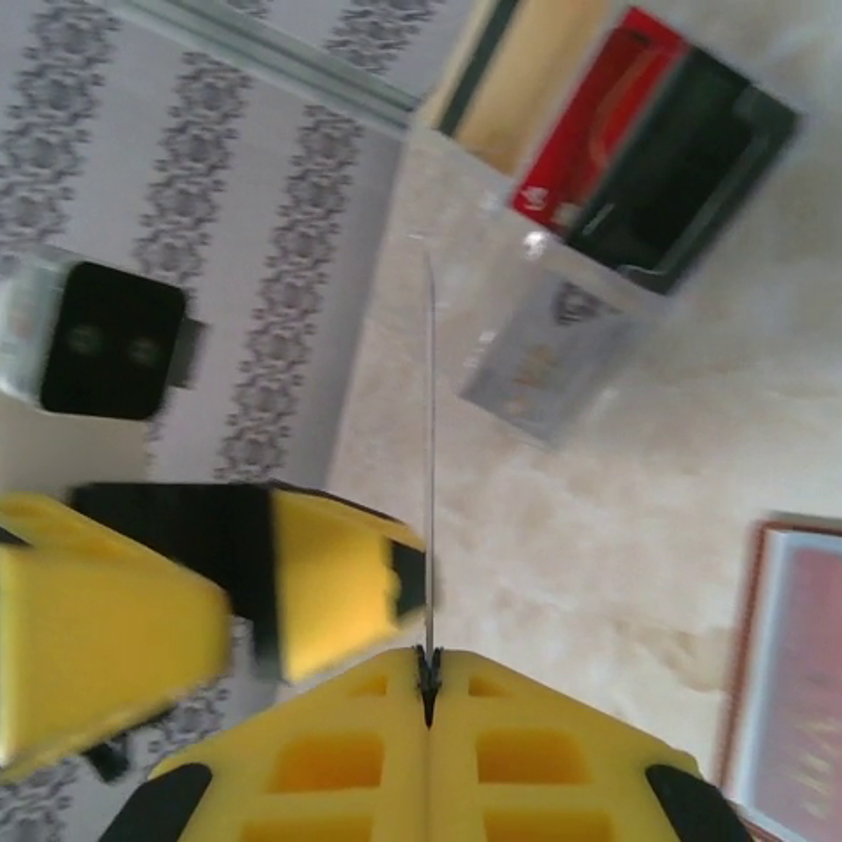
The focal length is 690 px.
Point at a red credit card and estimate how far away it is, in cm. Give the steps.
Pixel: (641, 51)
Opposite edges: (568, 102), (622, 139)
Apparent size = √((622 - 568)² + (139 - 102)²) = 65 px
Actual size ≈ 2.8 cm
Distance = focal length · actual size / apparent size = 690 · 2.8 / 65 = 29.7 cm
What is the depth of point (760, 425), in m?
0.264
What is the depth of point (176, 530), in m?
0.205
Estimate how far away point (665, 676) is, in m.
0.277
